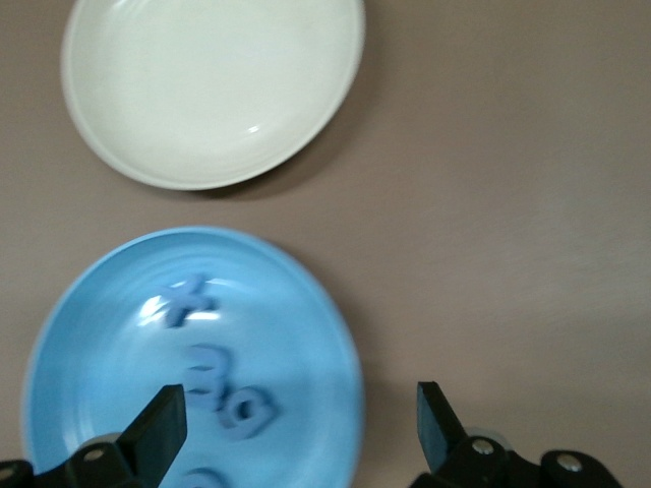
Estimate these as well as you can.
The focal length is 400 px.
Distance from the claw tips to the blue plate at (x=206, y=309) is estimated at 10 centimeters.
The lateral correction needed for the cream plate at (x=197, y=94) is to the left.
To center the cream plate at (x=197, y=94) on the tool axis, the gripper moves 8 centimeters left and 15 centimeters up.
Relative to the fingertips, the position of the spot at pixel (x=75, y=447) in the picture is lower.
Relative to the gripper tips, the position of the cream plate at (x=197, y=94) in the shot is higher.
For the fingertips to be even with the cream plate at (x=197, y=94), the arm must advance 12 centimeters.
